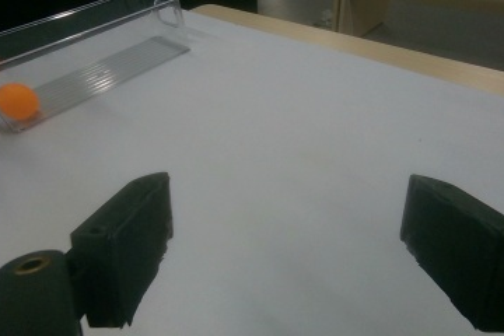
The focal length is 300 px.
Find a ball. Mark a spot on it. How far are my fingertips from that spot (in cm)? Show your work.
Where the fingertips would meet: at (282, 191), depth ~ 11.2 cm
Ball: at (16, 100), depth ~ 32.4 cm
Forward = object depth - fingertip depth = 32.4 - 11.2 = 21.2 cm
Right of the fingertips ~ -26.9 cm
Down from the fingertips ~ -8.2 cm
Distance = sqrt(forward**2 + right**2 + down**2) = sqrt(21.2**2 + (-26.9)**2 + (-8.2)**2) = 35.2 cm
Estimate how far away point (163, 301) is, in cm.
19.2
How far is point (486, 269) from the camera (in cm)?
6.4
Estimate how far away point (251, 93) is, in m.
0.35
